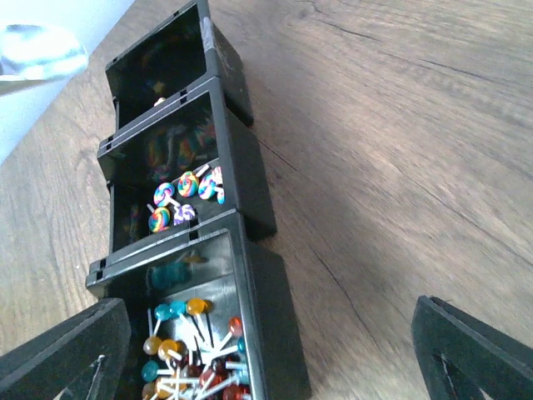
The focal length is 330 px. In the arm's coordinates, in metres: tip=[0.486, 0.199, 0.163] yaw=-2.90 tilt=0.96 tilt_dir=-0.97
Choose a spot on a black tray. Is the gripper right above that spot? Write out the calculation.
Black tray: at (141, 158)
Going straight down, the gripper lands at: (368, 335)
Gap right in the image ~ -0.186 m
Gap up in the image ~ 0.158 m
Image right, in the arm's axes = (cos(yaw), sin(yaw)) = (cos(-2.90), sin(-2.90)) = (-0.971, -0.239)
Image up, in the arm's axes = (-sin(yaw), cos(yaw)) = (0.239, -0.971)
Move = gap right * image right + gap up * image up = -0.186 * (-0.971, -0.239) + 0.158 * (0.239, -0.971) = (0.218, -0.109) m
Goal = tip + move = (0.486, 0.199) + (0.218, -0.109) = (0.704, 0.090) m
Distance to move = sqrt(0.218**2 + (-0.109)**2) = 0.244 m
Lined up (within 0.02 m)? 0.244 >= 0.02, so no
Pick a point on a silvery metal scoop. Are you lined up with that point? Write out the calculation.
Silvery metal scoop: at (39, 54)
Going straight down, the gripper lands at: (368, 335)
Gap right in the image ~ -0.209 m
Gap up in the image ~ 0.210 m
Image right, in the arm's axes = (cos(yaw), sin(yaw)) = (cos(-2.90), sin(-2.90)) = (-0.971, -0.239)
Image up, in the arm's axes = (-sin(yaw), cos(yaw)) = (0.239, -0.971)
Move = gap right * image right + gap up * image up = -0.209 * (-0.971, -0.239) + 0.210 * (0.239, -0.971) = (0.253, -0.154) m
Goal = tip + move = (0.486, 0.199) + (0.253, -0.154) = (0.739, 0.045) m
Distance to move = sqrt(0.253**2 + (-0.154)**2) = 0.296 m
Lined up (within 0.02 m)? 0.296 >= 0.02, so no
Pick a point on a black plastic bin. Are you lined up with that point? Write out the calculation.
Black plastic bin: at (186, 52)
Going straight down, the gripper lands at: (368, 335)
Gap right in the image ~ -0.152 m
Gap up in the image ~ 0.289 m
Image right, in the arm's axes = (cos(yaw), sin(yaw)) = (cos(-2.90), sin(-2.90)) = (-0.971, -0.239)
Image up, in the arm's axes = (-sin(yaw), cos(yaw)) = (0.239, -0.971)
Move = gap right * image right + gap up * image up = -0.152 * (-0.971, -0.239) + 0.289 * (0.239, -0.971) = (0.217, -0.244) m
Goal = tip + move = (0.486, 0.199) + (0.217, -0.244) = (0.703, -0.045) m
Distance to move = sqrt(0.217**2 + (-0.244)**2) = 0.327 m
Lined up (within 0.02 m)? 0.327 >= 0.02, so no
